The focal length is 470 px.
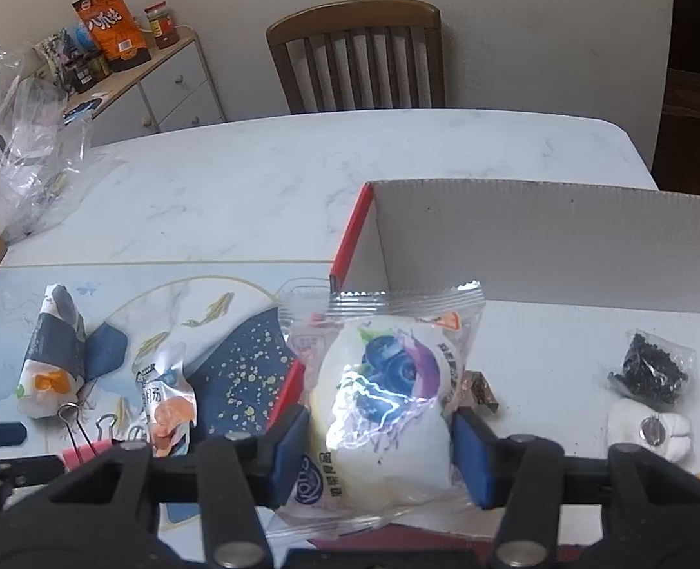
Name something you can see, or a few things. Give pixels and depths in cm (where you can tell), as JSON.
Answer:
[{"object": "chair", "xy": [358, 56], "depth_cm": 118.6}, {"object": "plastic bag", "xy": [19, 147], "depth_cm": 68.1}, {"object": "white soft toy", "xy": [651, 433], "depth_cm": 22.9}, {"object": "brown wrapper", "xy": [476, 391], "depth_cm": 27.4}, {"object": "red box", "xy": [555, 244], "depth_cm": 30.5}, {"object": "clear-wrapped blueberry bun", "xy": [386, 399]}]

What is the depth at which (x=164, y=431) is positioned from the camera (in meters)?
0.317

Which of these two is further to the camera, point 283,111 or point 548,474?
point 283,111

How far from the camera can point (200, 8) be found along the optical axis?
116.5 centimetres

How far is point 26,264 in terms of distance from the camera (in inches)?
22.45

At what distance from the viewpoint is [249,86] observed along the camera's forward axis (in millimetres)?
1332

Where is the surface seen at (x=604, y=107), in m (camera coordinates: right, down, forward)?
(0.680, -0.490, 1.111)

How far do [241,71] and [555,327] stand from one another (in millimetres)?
1271

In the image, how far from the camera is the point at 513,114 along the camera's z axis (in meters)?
0.562

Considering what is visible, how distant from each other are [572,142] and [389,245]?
0.307m

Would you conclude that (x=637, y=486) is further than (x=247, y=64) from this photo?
No

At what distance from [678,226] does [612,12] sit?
101.0 cm

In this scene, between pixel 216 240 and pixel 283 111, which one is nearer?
pixel 216 240

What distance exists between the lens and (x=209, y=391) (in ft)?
1.165

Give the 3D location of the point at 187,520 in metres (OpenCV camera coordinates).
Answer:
(-0.111, 0.156, 0.282)

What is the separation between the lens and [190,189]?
1.916ft

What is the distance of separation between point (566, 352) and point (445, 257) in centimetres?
11.1

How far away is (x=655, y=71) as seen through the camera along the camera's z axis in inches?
38.75
